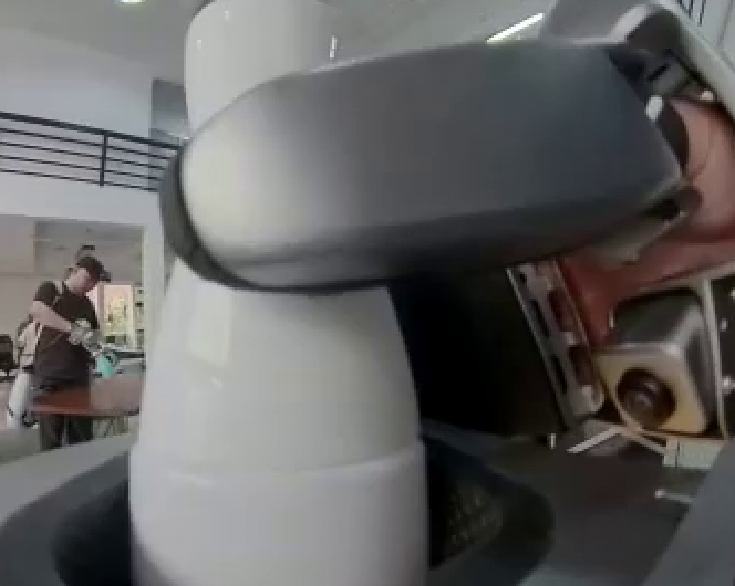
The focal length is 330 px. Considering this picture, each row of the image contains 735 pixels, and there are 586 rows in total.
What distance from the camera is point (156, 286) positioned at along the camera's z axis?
416.9 centimetres

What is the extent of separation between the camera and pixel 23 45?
2294 millimetres

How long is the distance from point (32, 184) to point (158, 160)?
208.6cm

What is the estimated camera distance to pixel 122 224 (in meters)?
3.710

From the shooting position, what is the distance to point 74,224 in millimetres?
3383

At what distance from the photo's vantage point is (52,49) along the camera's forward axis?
2682mm

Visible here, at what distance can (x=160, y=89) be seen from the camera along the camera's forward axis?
468.1 centimetres

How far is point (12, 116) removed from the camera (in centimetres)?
234.2

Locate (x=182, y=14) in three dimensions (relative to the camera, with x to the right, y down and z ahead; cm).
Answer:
(-312.6, -524.2, 425.5)

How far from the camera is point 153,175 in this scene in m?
4.316

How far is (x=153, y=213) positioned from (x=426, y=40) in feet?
21.446

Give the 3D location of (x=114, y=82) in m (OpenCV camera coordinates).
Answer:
(-3.904, -3.417, 3.656)

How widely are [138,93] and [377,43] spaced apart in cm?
496.0

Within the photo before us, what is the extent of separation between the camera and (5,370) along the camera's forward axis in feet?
16.004

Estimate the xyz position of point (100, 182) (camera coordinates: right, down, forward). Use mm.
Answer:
(-3711, -1549, 3535)
